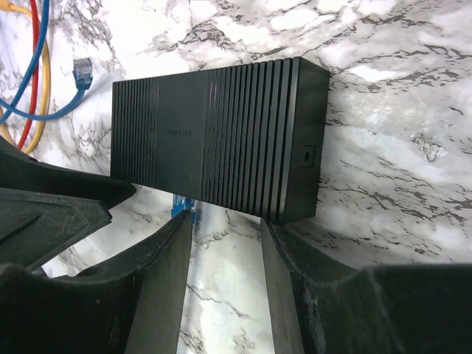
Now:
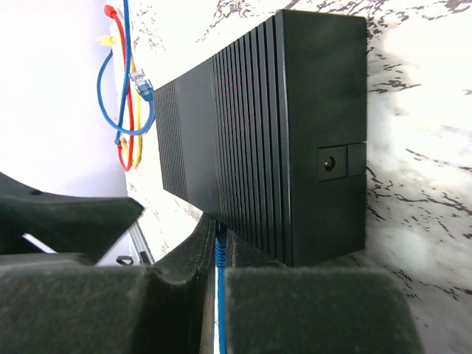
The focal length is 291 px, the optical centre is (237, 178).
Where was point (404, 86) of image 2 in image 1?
[342, 124]
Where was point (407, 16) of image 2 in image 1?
[347, 86]
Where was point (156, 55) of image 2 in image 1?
[92, 45]
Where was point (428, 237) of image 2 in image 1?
[347, 210]
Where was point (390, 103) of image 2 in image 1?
[333, 132]
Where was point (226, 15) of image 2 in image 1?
[202, 40]
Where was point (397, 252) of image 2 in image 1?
[328, 221]
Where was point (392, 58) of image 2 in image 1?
[336, 107]
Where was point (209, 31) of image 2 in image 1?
[179, 45]
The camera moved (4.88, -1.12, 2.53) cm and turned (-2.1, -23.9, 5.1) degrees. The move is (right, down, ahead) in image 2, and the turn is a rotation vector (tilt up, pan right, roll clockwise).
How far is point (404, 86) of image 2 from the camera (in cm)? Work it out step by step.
Same point in image 1: (342, 124)
Lens distortion: small
With the camera's turn undone = (342, 124) rotated by (2.1, 23.9, -5.1) degrees = (509, 76)
Shift in x = 509 − 404 = 105 px
Pixels from centre = 509 − 237 = 272 px
Depth = (focal length × move right − pixels from centre × move ahead) / shift = (291 × 4.88 − 272 × 2.53) / 105 = (1420.08 − 688.16) / 105 = 731.92 / 105 = 7.0 cm
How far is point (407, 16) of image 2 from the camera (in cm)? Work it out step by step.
Same point in image 1: (347, 86)
Lens distortion: small
With the camera's turn undone = (347, 86) rotated by (2.1, 23.9, -5.1) degrees = (514, 24)
Shift in x = 514 − 407 = 107 px
Pixels from centre = 514 − 237 = 277 px
Depth = (focal length × move right − pixels from centre × move ahead) / shift = (291 × 4.88 − 277 × 2.53) / 107 = (1420.08 − 700.81) / 107 = 719.27 / 107 = 6.7 cm
